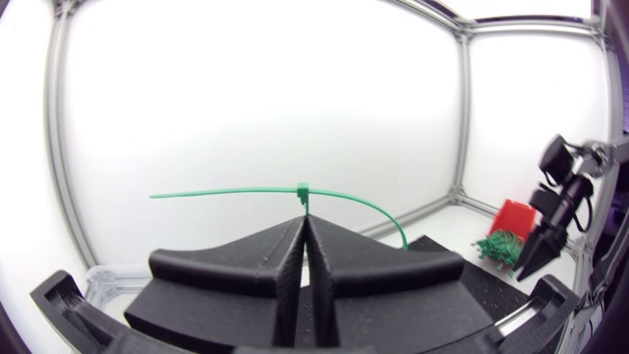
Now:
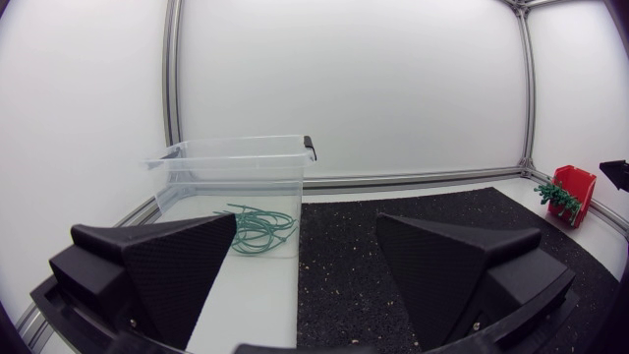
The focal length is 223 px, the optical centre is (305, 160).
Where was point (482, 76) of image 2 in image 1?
[414, 118]
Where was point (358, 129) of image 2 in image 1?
[275, 209]
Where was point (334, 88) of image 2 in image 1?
[243, 168]
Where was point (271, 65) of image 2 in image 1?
[165, 147]
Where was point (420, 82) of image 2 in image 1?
[345, 142]
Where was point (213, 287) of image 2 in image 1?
out of view
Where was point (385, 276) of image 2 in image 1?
out of view
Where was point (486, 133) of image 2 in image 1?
[416, 176]
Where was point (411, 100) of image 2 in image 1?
[334, 166]
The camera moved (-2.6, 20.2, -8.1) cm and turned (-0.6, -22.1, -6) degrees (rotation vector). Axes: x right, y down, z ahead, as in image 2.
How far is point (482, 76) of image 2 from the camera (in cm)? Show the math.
Match in image 1: (414, 118)
Lens distortion: too large to triangulate
Estimated depth ~ 55.4 cm
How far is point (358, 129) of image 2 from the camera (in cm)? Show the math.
Match in image 1: (275, 209)
Lens distortion: small
Without the rotation = (275, 209) rotated by (0.6, 22.1, 6) degrees = (357, 209)
Shift in y = 209 - 129 = 80 px
Pixels from centre = 209 - 160 = 49 px
Depth = (focal length * move down - pixels from centre * move ahead) / shift = (223 * 20.2 - 49 * (-8.1)) / 80 = (4504.6 - (-396.9)) / 80 = 4901.5 / 80 = 61.3 cm
